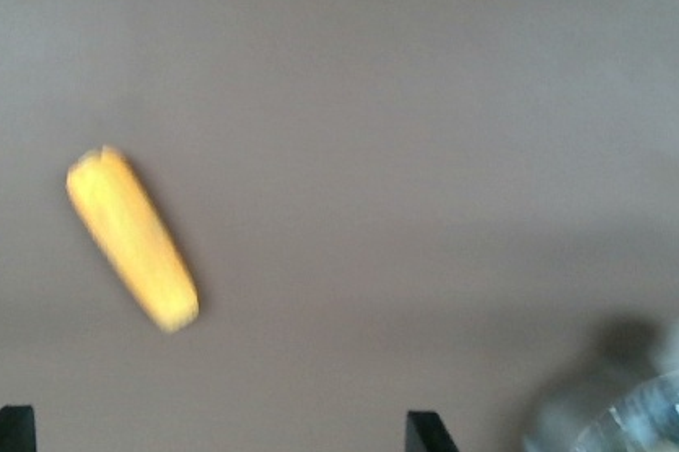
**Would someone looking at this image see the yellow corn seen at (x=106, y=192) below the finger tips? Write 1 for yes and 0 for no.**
0

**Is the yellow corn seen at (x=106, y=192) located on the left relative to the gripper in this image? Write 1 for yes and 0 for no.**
1

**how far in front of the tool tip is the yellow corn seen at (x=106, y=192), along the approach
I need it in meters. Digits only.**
0.344

